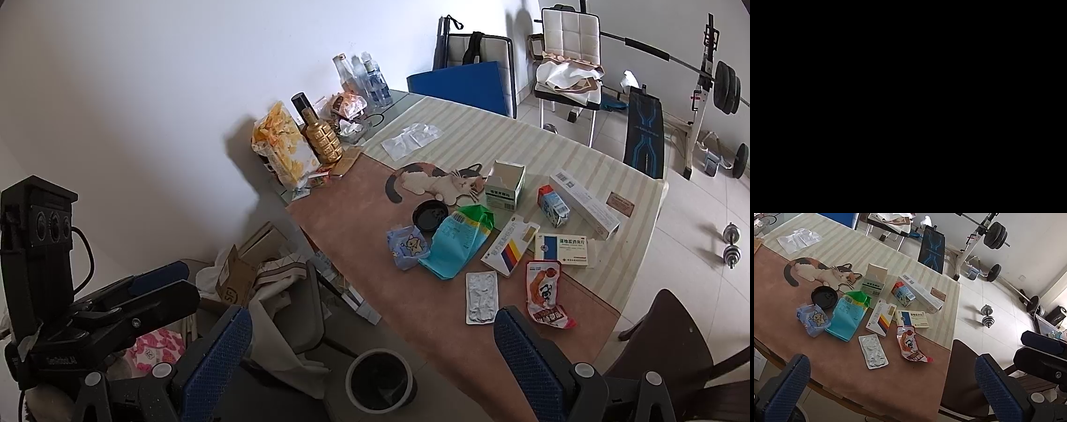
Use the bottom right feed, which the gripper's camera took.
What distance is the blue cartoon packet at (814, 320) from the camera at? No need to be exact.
57 centimeters or so.
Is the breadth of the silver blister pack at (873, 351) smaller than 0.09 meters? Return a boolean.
True
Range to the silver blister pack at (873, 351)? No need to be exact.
The silver blister pack at (873, 351) sits about 59 centimeters away.
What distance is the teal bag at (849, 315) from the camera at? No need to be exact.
Depth: 61 centimeters.
